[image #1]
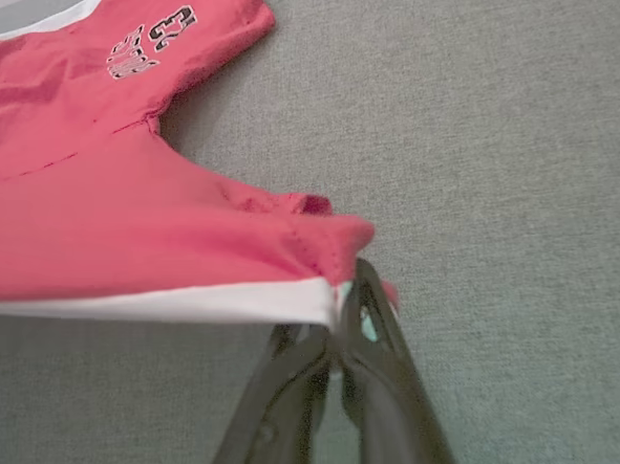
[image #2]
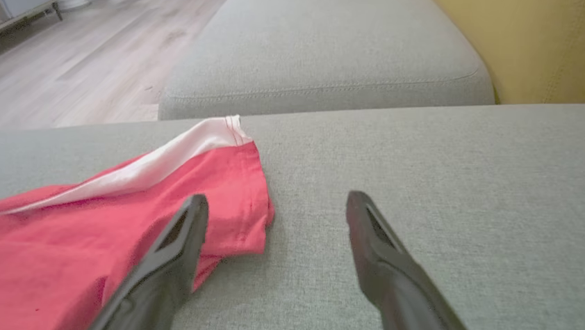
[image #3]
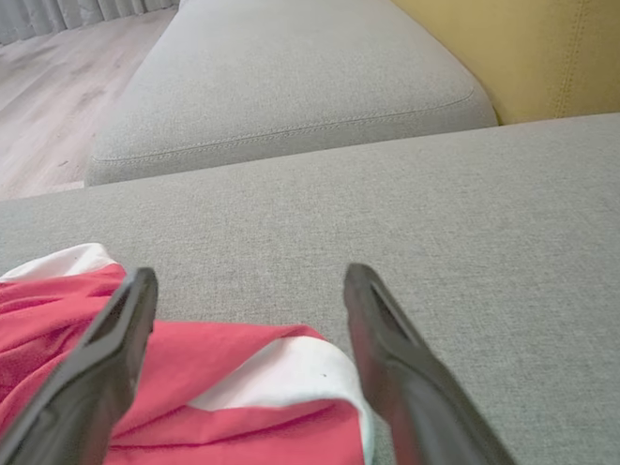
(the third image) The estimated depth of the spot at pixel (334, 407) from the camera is 18cm.
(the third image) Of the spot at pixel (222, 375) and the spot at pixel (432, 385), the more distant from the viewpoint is the spot at pixel (222, 375).
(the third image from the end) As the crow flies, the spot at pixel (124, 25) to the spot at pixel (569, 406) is 32cm.
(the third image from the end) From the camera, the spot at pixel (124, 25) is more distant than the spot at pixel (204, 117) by 5cm.
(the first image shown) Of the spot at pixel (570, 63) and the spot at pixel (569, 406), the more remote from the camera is the spot at pixel (570, 63).
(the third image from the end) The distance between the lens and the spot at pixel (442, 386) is 19cm.
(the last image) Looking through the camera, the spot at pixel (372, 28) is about 81cm away.
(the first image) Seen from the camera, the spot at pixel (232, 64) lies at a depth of 30cm.
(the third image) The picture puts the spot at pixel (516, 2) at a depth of 58cm.
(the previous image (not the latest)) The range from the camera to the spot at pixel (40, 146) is 41cm.
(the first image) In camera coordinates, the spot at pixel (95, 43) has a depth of 33cm.
